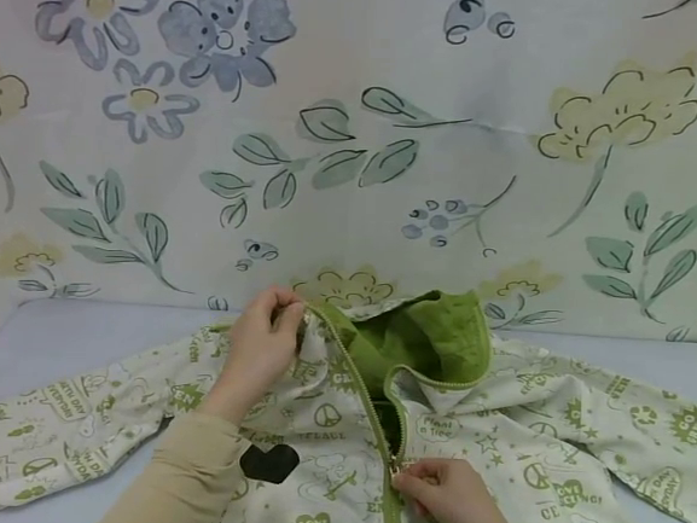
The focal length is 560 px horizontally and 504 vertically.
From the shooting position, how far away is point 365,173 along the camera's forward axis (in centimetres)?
62.0

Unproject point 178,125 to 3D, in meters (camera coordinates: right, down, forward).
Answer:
(-0.169, -0.149, 0.578)

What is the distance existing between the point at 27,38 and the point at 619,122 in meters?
0.538

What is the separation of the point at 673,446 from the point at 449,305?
0.290m

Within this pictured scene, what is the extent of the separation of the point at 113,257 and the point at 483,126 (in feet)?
1.561

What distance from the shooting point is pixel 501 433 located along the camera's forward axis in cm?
59.1

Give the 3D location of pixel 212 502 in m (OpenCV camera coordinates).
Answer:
(-0.099, 0.194, 0.388)

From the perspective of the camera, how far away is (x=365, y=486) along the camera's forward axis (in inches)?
21.29

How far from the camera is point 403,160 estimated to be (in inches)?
24.07

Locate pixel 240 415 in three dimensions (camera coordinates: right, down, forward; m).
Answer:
(-0.086, 0.137, 0.439)

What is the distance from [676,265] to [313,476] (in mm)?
493

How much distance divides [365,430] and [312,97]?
36.3 cm

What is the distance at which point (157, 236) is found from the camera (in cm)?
69.2

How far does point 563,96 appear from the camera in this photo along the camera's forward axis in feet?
1.750

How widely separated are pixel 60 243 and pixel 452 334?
19.45 inches

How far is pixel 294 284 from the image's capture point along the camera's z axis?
2.437 ft

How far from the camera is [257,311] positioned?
490 millimetres

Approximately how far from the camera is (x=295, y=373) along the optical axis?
1.814 ft
